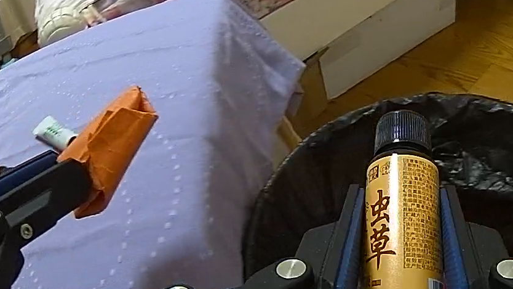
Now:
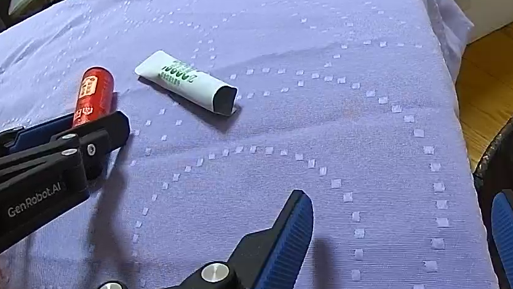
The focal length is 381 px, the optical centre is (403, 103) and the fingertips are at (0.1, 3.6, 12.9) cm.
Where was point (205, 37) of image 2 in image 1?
[76, 103]
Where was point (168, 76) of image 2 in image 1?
[49, 133]
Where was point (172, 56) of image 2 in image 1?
[55, 119]
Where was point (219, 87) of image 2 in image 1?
[70, 138]
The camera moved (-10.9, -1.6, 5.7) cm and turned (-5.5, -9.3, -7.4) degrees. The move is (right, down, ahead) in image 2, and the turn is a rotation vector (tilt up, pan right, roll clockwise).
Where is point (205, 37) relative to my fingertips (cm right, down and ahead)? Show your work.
In image 1: (76, 103)
Lens distortion: too large to triangulate
Depth ≈ 21.7 cm
Right of the camera ≈ -12.7 cm
Down from the camera ≈ -4.2 cm
Offset = (right, down, depth) - fingertips = (-12.7, -4.2, 21.7) - (0.1, 3.6, 12.9) = (-12.8, -7.8, 8.8) cm
Would closing now pinch that exact spot? no
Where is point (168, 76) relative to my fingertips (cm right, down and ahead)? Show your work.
In image 1: (49, 133)
Lens distortion: too large to triangulate
Depth ≈ 17.7 cm
Right of the camera ≈ -12.8 cm
Down from the camera ≈ -1.5 cm
Offset = (right, down, depth) - fingertips = (-12.8, -1.5, 17.7) - (0.1, 3.6, 12.9) = (-12.9, -5.1, 4.8) cm
Would closing now pinch that exact spot? no
